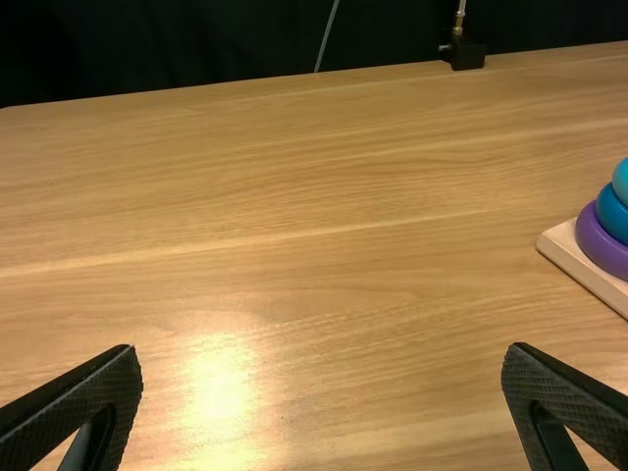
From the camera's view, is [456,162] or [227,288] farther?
[456,162]

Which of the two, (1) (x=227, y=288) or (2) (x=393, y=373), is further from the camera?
(1) (x=227, y=288)

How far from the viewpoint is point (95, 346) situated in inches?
9.72

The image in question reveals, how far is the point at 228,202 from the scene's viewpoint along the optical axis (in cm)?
35.2

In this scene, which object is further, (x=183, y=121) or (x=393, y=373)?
(x=183, y=121)

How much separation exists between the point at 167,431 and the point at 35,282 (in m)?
0.176

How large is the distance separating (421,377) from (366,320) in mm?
49

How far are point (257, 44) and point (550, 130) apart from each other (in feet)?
1.376

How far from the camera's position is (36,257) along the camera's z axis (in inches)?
12.30

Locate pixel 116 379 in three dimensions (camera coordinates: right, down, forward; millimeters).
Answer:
(-38, 28, 72)

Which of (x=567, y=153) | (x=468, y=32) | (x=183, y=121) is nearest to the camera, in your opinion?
(x=567, y=153)

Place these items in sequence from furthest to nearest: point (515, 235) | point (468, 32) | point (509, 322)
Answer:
point (468, 32) → point (515, 235) → point (509, 322)

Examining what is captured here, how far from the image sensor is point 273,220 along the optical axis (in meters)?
0.329

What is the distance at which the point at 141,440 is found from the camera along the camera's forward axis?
20.2cm

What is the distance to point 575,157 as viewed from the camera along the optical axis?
372 millimetres

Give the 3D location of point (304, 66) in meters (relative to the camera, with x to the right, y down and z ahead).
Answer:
(-0.020, -0.264, 0.602)

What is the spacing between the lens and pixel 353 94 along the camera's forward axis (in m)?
0.509

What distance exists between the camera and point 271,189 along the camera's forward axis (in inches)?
14.27

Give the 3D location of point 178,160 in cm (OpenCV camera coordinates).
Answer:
(-15.0, -7.9, 41.3)

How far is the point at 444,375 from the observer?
8.60 inches

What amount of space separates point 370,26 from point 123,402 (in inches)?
24.58

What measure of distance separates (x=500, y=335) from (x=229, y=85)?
1.612ft

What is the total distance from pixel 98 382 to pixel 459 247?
26.8cm
